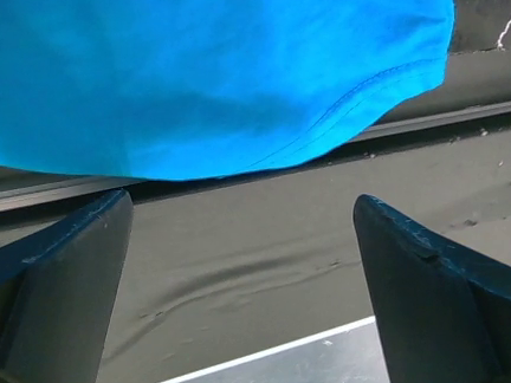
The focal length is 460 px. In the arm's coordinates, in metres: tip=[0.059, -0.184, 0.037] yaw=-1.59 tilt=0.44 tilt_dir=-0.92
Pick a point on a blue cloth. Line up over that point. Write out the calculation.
Blue cloth: at (163, 20)
Going straight down, the gripper lands at: (219, 167)
Offset right in the image ~ -0.015 m
Offset up in the image ~ 0.056 m
Image right, in the arm's axes = (cos(yaw), sin(yaw)) = (cos(-1.59), sin(-1.59)) = (-0.019, -1.000)
Image up, in the arm's axes = (-sin(yaw), cos(yaw)) = (1.000, -0.019)
Move = offset right * image right + offset up * image up = -0.015 * (-0.019, -1.000) + 0.056 * (1.000, -0.019) = (0.056, 0.014) m
Goal = tip + move = (0.059, -0.184) + (0.056, 0.014) = (0.115, -0.170) m
Length of the move = sqrt(0.056**2 + 0.014**2) = 0.058 m
Lined up before the move (within 0.02 m)? 0.058 >= 0.02, so no
